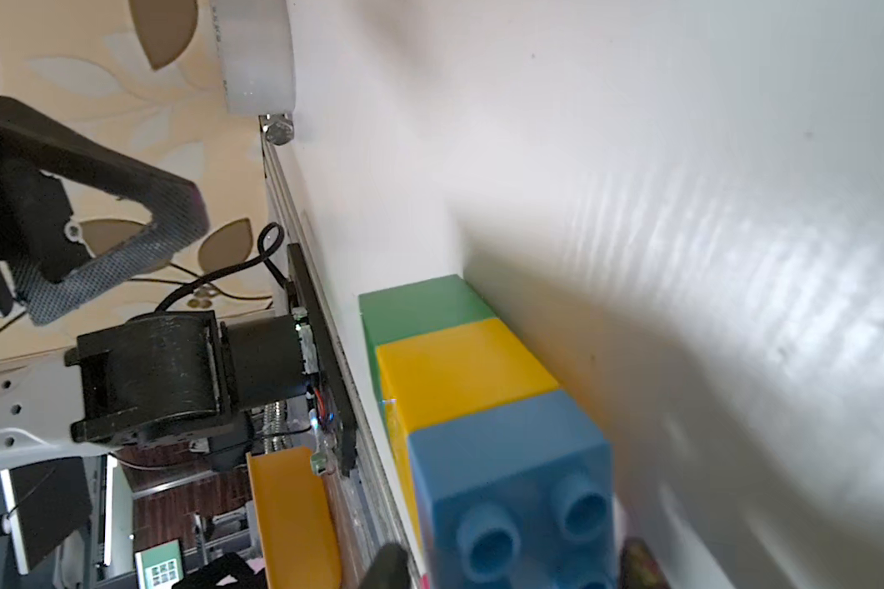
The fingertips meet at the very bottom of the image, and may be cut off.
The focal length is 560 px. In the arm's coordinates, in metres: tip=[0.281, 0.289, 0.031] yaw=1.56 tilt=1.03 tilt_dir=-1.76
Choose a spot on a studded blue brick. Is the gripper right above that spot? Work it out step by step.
Studded blue brick: pixel (516, 465)
Where the gripper would land: (623, 525)
Offset right in the picture ≈ 0.005 m, ignoring height (the point only appears left of the landing spot because of the viewpoint)
Offset up in the picture ≈ 0.026 m
Picture right, in the arm's axes = (cos(yaw), sin(yaw)) = (cos(1.56), sin(1.56)) = (0.011, 1.000)
Picture up, in the arm's axes = (-sin(yaw), cos(yaw)) = (-1.000, 0.011)
Move = offset right · picture right + offset up · picture up = 0.005 · (0.011, 1.000) + 0.026 · (-1.000, 0.011) = (-0.026, 0.005) m
New position = tip + move = (0.281, 0.289) + (-0.026, 0.005) = (0.255, 0.294) m
Distance to move = √((-0.026)² + 0.005²) = 0.026 m
Lined up (within 0.02 m)? 0.026 ≥ 0.02, so no
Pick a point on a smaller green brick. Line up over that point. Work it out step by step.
Smaller green brick: pixel (432, 305)
Where the gripper would land: (623, 525)
Offset right in the picture ≈ -0.057 m
Offset up in the picture ≈ 0.024 m
Picture right, in the arm's axes = (cos(yaw), sin(yaw)) = (cos(1.56), sin(1.56)) = (0.011, 1.000)
Picture up, in the arm's axes = (-sin(yaw), cos(yaw)) = (-1.000, 0.011)
Move = offset right · picture right + offset up · picture up = -0.057 · (0.011, 1.000) + 0.024 · (-1.000, 0.011) = (-0.025, -0.057) m
New position = tip + move = (0.281, 0.289) + (-0.025, -0.057) = (0.256, 0.232) m
Distance to move = √((-0.025)² + (-0.057)²) = 0.062 m
Lined up before the move (within 0.02 m)? 0.062 ≥ 0.02, so no
